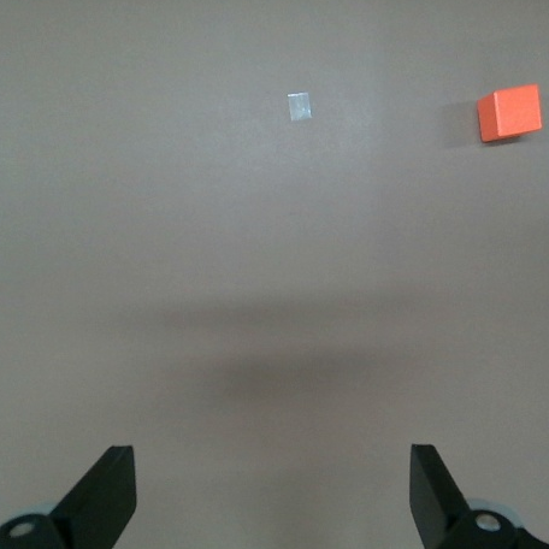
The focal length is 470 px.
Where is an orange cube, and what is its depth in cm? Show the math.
Location: (509, 111)
Edge pixels: (506, 88), (514, 137)
Span in the image = √((514 - 506)² + (137 - 88)²) = 50 px
Actual span ≈ 5.4 cm
Depth = focal length · actual span / span in the image = 470 · 5.4 / 50 = 50.8 cm
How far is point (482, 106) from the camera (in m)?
0.544
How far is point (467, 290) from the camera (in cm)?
59.1
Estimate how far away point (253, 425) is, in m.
0.613
